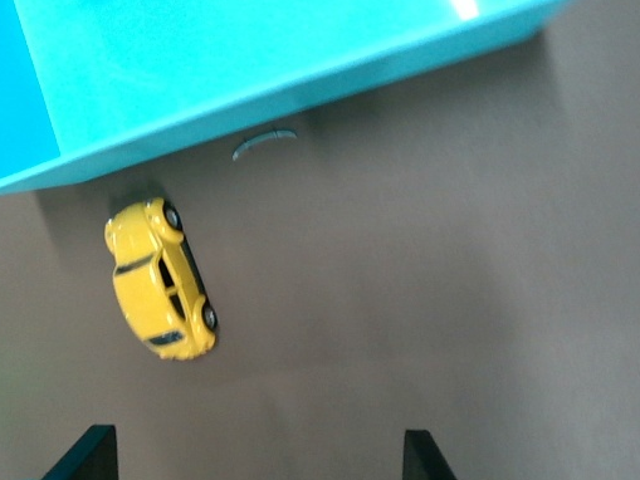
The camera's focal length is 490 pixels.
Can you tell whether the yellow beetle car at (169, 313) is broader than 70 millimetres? nope
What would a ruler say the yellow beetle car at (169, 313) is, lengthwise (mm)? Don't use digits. one hundred five millimetres
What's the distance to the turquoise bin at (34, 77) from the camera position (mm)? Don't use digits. three hundred twenty-five millimetres
